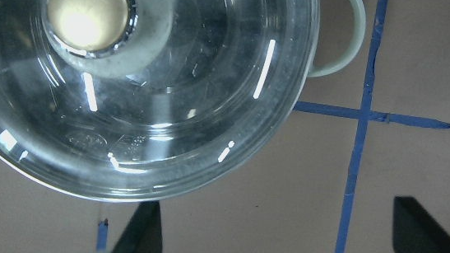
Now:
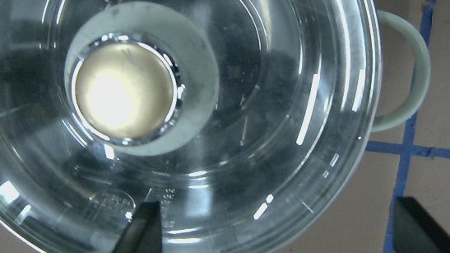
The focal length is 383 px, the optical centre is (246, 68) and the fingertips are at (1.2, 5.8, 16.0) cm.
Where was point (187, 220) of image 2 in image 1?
[152, 156]
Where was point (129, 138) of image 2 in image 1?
[89, 50]
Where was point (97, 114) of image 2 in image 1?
[63, 28]
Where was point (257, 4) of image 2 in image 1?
out of view
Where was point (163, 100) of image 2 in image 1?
[118, 19]
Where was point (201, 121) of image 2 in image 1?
[157, 49]
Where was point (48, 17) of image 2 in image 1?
out of view
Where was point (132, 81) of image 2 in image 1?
[93, 2]
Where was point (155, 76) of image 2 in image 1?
out of view
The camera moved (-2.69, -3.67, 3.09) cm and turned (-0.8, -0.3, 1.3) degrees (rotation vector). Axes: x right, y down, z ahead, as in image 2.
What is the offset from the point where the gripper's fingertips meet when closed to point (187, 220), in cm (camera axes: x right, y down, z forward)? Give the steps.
In image 1: (152, 156)
Lens distortion: small
Corrected for the turn = (152, 156) rotated by (0.8, 0.3, -1.3) degrees = (156, 152)
Disparity in y = 152 - 220 = -68 px
Pixels from centre = 152 - 68 = 84 px
Depth = (focal length * move down - pixels from centre * move ahead) / disparity = (383 * (-3.67) - 84 * 3.09) / (-68) = (-1405.61 - 259.56) / (-68) = -1665.17 / (-68) = 24.5 cm
Right of the camera = (x - centre x) * depth / focal length = (187 - 246) * 24.5 / 383 = -3.8 cm
Down from the camera = (y - centre y) * depth / focal length = (220 - 68) * 24.5 / 383 = 9.7 cm
From the fingertips = (right, down, depth) - fingertips = (-3.8, 9.7, 24.5) - (1.2, 5.8, 16.0) = (-5.0, 3.9, 8.5) cm
Between the fingers? no
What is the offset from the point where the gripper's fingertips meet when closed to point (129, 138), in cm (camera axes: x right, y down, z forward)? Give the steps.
In image 1: (89, 50)
Lens distortion: small
Corrected for the turn = (89, 50) rotated by (0.8, 0.3, -1.3) degrees = (91, 48)
Disparity in y = 48 - 138 = -90 px
Pixels from centre = 48 - 68 = -20 px
Depth = (focal length * move down - pixels from centre * move ahead) / disparity = (383 * (-3.67) - (-20) * 3.09) / (-90) = (-1405.61 - (-61.8)) / (-90) = -1343.81 / (-90) = 14.9 cm
Right of the camera = (x - centre x) * depth / focal length = (129 - 246) * 14.9 / 383 = -4.6 cm
Down from the camera = (y - centre y) * depth / focal length = (138 - 68) * 14.9 / 383 = 2.7 cm
From the fingertips = (right, down, depth) - fingertips = (-4.6, 2.7, 14.9) - (1.2, 5.8, 16.0) = (-5.8, -3.1, -1.1) cm
Between the fingers? no
